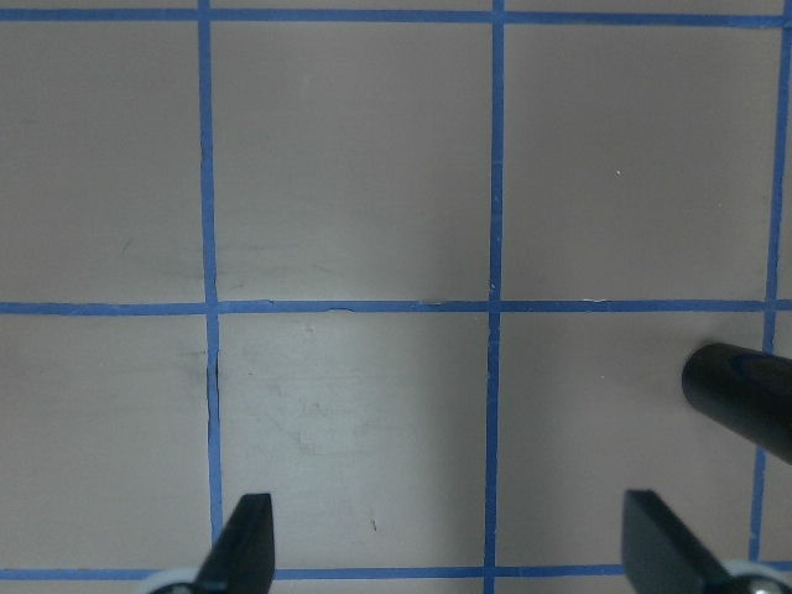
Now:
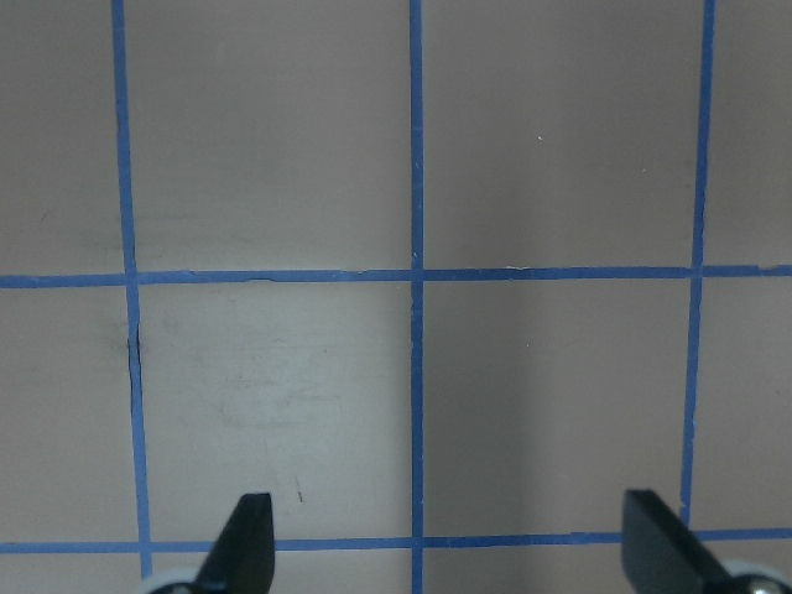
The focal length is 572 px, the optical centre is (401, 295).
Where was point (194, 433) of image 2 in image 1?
[270, 461]
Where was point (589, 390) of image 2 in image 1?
[662, 421]
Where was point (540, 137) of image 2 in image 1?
[618, 172]
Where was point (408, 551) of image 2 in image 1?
[481, 580]
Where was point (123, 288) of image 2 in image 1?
[203, 317]
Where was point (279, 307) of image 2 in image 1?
[357, 337]
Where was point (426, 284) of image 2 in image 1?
[503, 315]
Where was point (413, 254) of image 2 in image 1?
[491, 285]
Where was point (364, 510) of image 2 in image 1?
[437, 539]
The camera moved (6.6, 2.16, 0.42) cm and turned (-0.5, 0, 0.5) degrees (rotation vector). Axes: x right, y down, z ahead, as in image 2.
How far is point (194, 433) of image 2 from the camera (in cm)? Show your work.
In image 1: (270, 461)
Lens distortion: small
Without the rotation = (270, 461) rotated by (0.5, 0, -0.5) degrees = (272, 457)
Shift in x = 272 - 194 = 78 px
Pixels from centre = 272 - 401 = -129 px
Depth = (focal length · move right - pixels from centre · move ahead) / shift = (572 · 6.6 - (-129) · 0.42) / 78 = (3775.2 - (-54.18)) / 78 = 3829.38 / 78 = 49.1 cm
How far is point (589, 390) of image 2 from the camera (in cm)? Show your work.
In image 1: (662, 421)
Lens distortion: small
Without the rotation = (662, 421) rotated by (0.5, 0, -0.5) degrees = (663, 414)
Shift in x = 663 - 589 = 74 px
Pixels from centre = 663 - 401 = 262 px
Depth = (focal length · move right - pixels from centre · move ahead) / shift = (572 · 6.6 - 262 · 0.42) / 74 = (3775.2 - 110.04) / 74 = 3665.16 / 74 = 49.5 cm
